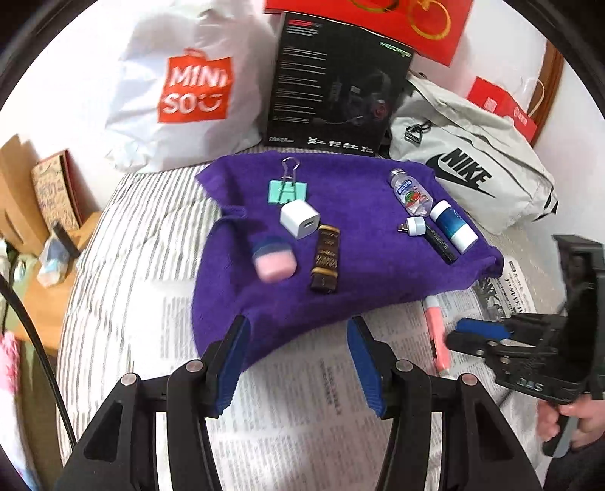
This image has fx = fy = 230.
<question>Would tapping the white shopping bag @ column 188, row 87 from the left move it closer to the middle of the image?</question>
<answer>yes</answer>
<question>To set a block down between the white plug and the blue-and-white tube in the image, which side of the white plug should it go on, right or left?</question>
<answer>right</answer>
